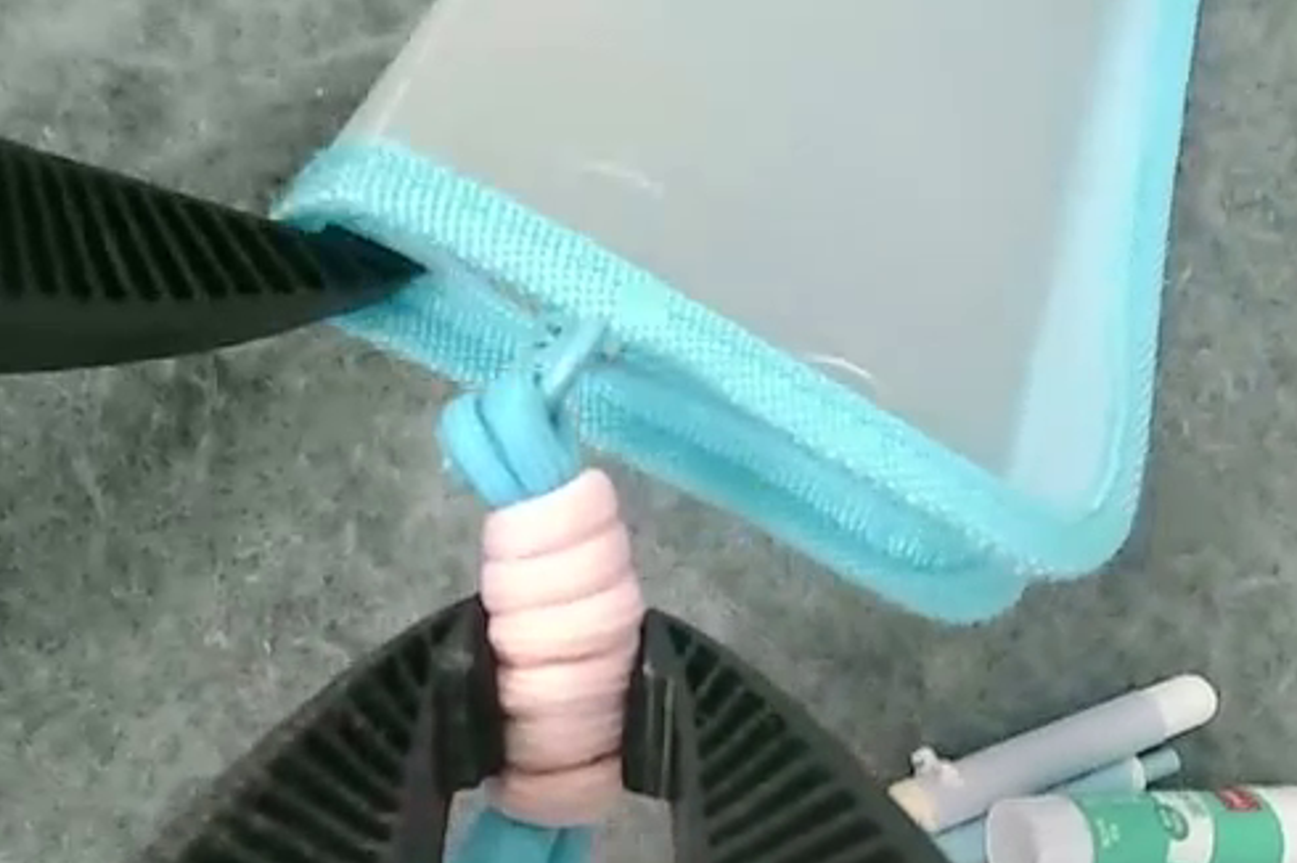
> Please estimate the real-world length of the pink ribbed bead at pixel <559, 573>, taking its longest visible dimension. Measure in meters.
I make the pink ribbed bead at pixel <559, 573> about 0.036 m.
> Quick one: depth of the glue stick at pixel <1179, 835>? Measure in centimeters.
About 24.9 cm from the camera.
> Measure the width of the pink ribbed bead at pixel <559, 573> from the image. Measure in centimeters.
About 1.6 cm across.
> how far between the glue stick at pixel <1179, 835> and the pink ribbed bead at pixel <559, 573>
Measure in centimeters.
Looks like 18.2 cm.
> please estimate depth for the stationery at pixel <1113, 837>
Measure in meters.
The stationery at pixel <1113, 837> sits about 0.245 m away.
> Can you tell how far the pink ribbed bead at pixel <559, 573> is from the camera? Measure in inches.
The pink ribbed bead at pixel <559, 573> sits about 5.1 in away.
